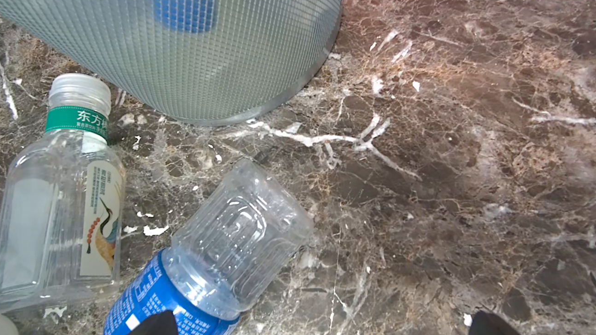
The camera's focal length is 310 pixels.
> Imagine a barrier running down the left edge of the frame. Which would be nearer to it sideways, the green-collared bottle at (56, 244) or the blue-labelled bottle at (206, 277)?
the green-collared bottle
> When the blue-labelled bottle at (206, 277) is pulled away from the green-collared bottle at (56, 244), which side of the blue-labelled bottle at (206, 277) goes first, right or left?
right
